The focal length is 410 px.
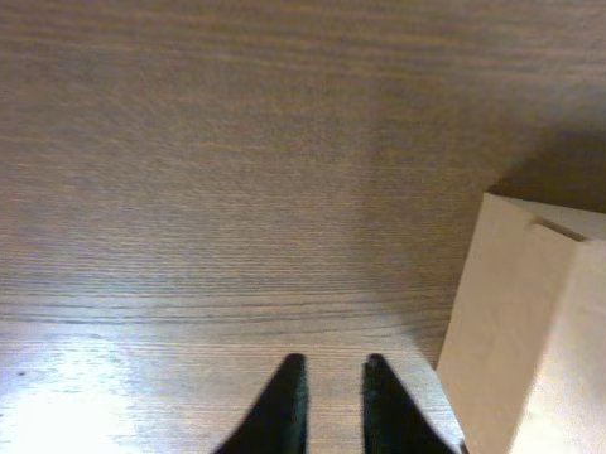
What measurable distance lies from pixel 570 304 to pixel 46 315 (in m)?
0.305

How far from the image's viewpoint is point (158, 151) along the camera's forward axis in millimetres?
252

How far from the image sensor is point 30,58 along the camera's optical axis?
242 mm

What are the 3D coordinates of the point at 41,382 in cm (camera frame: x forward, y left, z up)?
(29.7, 17.9, -10.7)

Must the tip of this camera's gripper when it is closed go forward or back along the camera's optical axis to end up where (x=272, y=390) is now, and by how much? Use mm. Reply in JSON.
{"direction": "back", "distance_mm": 19}

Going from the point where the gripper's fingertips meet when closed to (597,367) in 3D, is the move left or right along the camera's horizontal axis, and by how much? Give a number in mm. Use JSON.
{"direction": "right", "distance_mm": 120}

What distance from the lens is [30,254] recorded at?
0.272 m

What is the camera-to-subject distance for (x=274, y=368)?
288 mm

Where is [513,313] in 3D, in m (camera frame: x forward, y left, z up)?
(0.188, -0.101, -0.042)

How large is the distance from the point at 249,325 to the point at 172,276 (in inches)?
2.34

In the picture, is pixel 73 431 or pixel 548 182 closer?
pixel 548 182

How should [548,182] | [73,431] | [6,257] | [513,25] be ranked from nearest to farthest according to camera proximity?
[513,25] → [548,182] → [6,257] → [73,431]

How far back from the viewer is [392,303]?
0.893 feet

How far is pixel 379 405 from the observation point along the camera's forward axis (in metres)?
0.068

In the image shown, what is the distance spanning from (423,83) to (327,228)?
105 millimetres

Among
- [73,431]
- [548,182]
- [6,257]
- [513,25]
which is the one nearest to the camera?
[513,25]

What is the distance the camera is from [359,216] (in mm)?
257

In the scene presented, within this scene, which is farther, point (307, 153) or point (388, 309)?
point (388, 309)

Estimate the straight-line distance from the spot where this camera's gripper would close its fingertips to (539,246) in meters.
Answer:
0.130

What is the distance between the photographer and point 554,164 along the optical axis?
9.59 inches

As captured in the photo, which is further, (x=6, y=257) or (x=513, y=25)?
(x=6, y=257)

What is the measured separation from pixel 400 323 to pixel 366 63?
16.9 cm

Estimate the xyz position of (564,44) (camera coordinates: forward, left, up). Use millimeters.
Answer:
(226, -154, 108)

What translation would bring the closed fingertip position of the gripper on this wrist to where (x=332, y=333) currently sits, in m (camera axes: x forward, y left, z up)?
(0.185, -0.013, -0.039)

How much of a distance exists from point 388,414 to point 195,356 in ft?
0.810

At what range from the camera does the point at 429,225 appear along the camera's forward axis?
0.843 feet

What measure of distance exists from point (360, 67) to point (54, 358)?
10.88 inches
